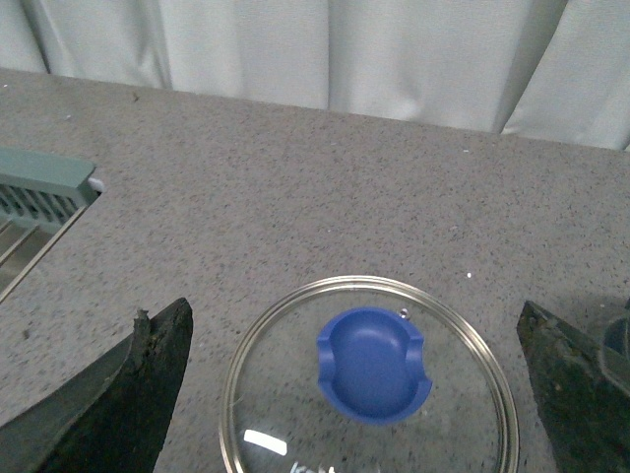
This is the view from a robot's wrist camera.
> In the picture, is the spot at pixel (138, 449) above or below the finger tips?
The spot at pixel (138, 449) appears below the finger tips in the picture.
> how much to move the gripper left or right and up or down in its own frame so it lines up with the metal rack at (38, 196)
Move 28.1 cm to the left and 8.5 cm down.
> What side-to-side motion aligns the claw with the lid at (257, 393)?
Should be 4.4 cm to the left.
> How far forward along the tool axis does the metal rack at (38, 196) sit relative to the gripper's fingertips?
Still 27.7 cm.
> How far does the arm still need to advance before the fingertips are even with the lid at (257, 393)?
Still 7.7 cm.
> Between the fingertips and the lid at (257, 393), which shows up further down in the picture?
The lid at (257, 393) is further down in the picture.
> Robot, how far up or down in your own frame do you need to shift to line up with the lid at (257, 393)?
Moving 12.6 cm down aligns it.
